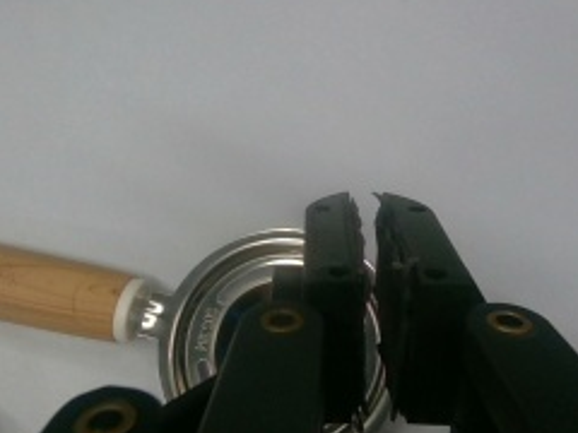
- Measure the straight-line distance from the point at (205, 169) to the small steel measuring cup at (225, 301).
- The direct distance between the point at (205, 169) and the small steel measuring cup at (225, 301) works out to 5.8 cm.
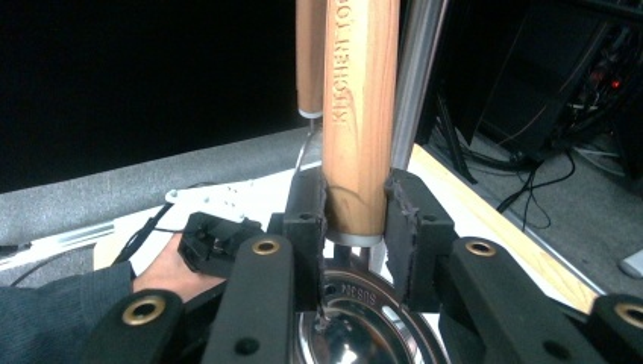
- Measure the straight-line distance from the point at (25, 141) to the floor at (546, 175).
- The direct distance between the point at (25, 141) and the floor at (546, 175) works out to 206.8 cm.
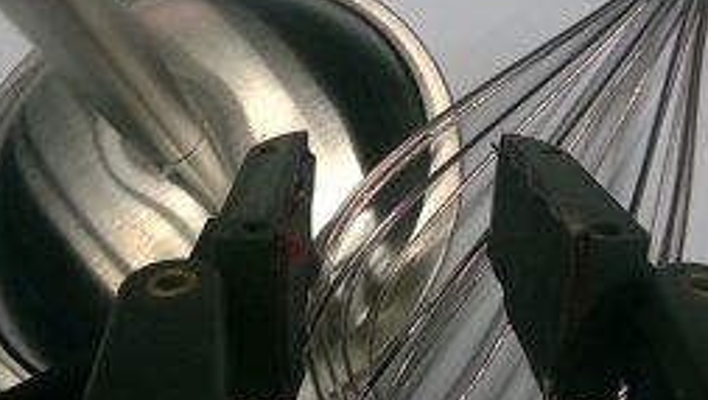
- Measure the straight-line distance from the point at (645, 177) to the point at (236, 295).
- The direct distance between the point at (645, 177) and the point at (236, 295) works out to 11.5 cm.
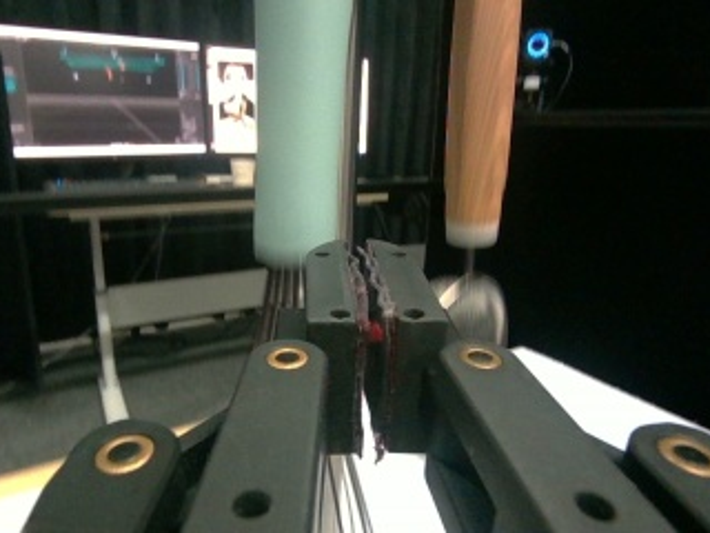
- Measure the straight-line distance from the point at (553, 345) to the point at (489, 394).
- The direct distance between the point at (553, 345) and the point at (489, 394) works out to 151.5 cm.
